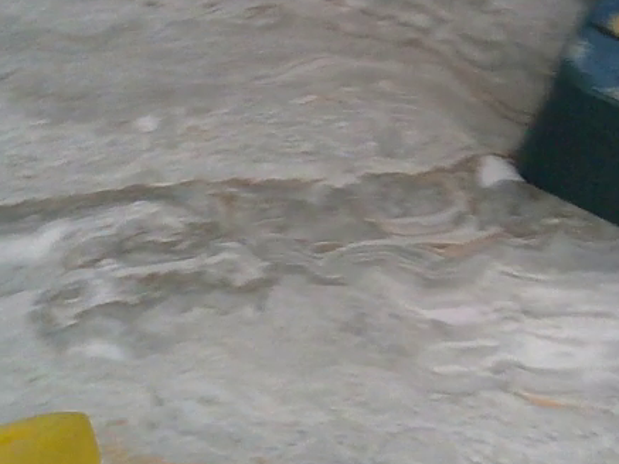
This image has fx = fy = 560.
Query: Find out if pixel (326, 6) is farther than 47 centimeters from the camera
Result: no
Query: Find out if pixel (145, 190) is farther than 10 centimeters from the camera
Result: yes
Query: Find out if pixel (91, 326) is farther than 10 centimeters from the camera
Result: yes
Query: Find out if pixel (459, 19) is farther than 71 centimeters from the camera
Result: no
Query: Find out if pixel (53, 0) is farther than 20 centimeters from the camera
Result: yes
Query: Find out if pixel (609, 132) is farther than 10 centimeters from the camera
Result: yes
